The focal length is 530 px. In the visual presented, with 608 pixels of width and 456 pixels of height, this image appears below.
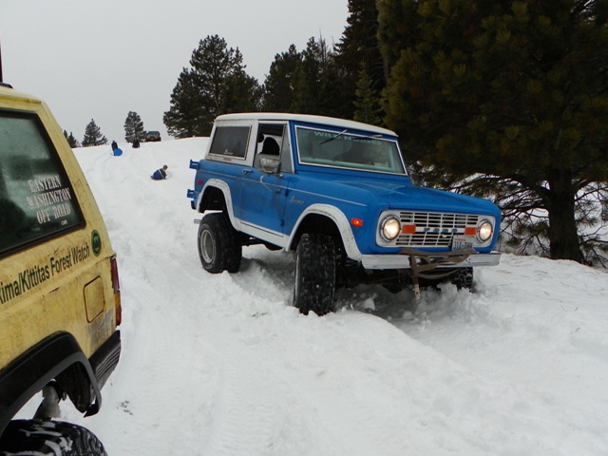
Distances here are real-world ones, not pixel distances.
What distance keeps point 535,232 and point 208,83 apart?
151 feet

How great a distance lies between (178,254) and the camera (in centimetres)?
801

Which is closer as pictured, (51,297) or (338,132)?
(51,297)

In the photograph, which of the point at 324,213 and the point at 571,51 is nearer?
the point at 324,213

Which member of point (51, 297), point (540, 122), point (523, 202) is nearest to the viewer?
point (51, 297)

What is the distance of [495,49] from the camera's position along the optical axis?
743 centimetres

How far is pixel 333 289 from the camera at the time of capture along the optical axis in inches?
194

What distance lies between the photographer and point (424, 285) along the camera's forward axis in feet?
18.7

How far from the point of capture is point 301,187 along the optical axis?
5362 millimetres

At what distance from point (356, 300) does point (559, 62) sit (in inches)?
193

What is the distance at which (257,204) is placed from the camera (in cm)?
614

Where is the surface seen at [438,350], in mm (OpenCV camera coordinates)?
(1127, 1023, 4395)

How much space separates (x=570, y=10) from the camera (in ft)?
24.2

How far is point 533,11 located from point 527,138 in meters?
1.79

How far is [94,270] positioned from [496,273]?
18.0 feet

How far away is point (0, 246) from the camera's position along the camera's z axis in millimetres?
1874

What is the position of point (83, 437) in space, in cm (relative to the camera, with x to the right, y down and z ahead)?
(-79, 75, 192)

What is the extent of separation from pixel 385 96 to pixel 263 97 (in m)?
40.4

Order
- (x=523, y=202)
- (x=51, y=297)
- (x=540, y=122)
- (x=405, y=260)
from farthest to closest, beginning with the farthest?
(x=523, y=202), (x=540, y=122), (x=405, y=260), (x=51, y=297)

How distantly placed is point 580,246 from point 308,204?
650 cm

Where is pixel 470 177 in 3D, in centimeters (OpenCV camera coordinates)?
(306, -93, 961)

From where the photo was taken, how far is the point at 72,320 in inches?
87.7

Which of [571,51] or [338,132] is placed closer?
[338,132]
